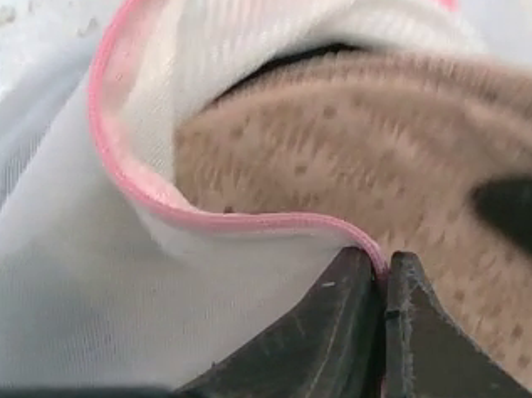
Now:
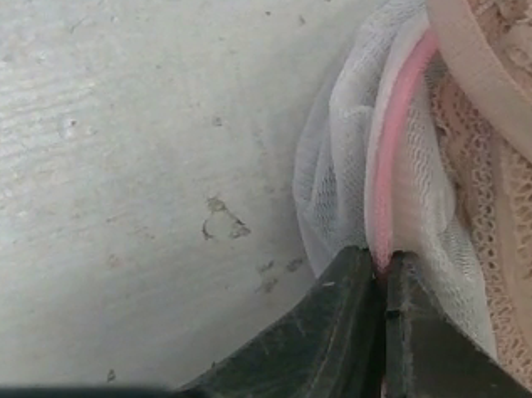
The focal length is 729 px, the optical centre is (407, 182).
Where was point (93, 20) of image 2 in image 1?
out of view
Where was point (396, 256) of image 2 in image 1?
on the gripper
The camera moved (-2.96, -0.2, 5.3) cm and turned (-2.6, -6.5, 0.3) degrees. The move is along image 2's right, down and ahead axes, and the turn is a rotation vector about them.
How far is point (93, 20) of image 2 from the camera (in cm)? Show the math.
In image 1: out of view, so can't triangulate
Estimated depth ≈ 19.0 cm
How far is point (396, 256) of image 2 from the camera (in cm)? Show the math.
In image 1: it moves with the camera, so can't triangulate
Estimated depth ≈ 13.6 cm
